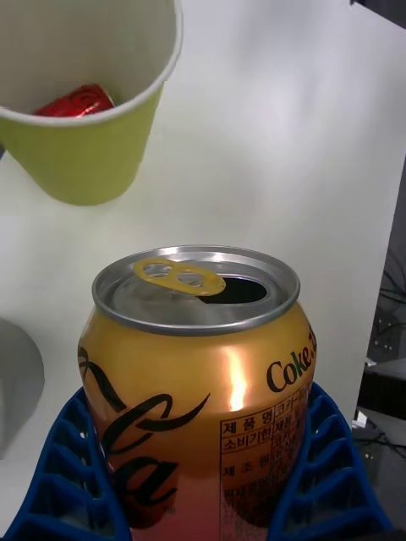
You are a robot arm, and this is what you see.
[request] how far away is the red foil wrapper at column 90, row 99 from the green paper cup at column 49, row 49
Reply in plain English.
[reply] The distance of the green paper cup at column 49, row 49 from the red foil wrapper at column 90, row 99 is about 0.066 metres.
